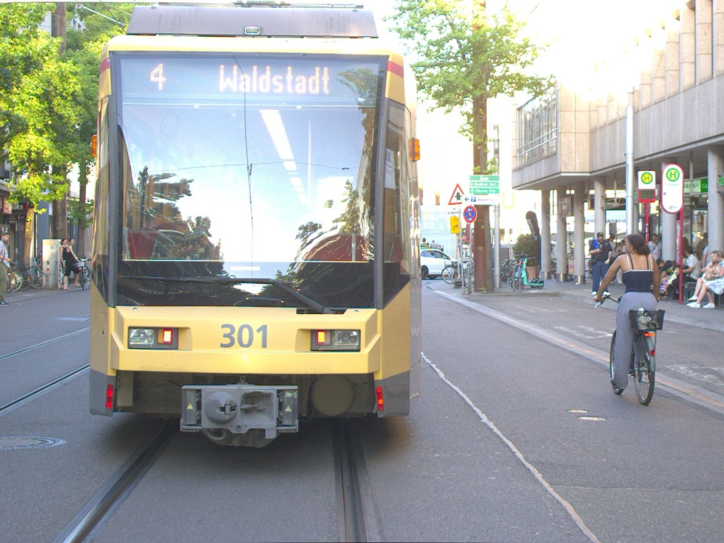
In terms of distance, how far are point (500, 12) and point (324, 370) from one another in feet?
142

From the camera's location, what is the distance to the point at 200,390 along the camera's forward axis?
10.6 meters

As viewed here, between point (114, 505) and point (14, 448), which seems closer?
point (114, 505)

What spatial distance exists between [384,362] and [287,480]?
39.0 inches

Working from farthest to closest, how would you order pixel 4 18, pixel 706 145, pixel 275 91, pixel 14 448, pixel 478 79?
pixel 478 79, pixel 706 145, pixel 4 18, pixel 14 448, pixel 275 91

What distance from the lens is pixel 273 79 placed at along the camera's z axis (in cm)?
1072

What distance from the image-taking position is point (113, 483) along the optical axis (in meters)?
10.1

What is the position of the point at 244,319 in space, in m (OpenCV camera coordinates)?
(-0.76, 0.31, 10.03)

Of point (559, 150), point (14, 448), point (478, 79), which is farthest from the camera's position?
point (559, 150)

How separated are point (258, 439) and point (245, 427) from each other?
0.11m

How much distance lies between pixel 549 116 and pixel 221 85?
51.5m

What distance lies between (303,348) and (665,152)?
34.2m

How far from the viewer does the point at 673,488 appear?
33.8ft

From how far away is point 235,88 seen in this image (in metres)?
10.7

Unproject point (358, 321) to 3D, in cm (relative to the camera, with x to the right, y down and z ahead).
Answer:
(-2, 33, 1014)

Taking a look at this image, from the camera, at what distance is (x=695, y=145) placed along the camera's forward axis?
39.4 m

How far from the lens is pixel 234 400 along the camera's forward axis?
9.63 metres

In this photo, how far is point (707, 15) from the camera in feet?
128

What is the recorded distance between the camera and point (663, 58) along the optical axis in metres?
44.1

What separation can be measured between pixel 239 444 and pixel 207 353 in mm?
644

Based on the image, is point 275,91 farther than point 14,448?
No

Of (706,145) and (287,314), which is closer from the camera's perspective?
(287,314)

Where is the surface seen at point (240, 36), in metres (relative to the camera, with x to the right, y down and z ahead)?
(-0.86, -1.66, 11.06)
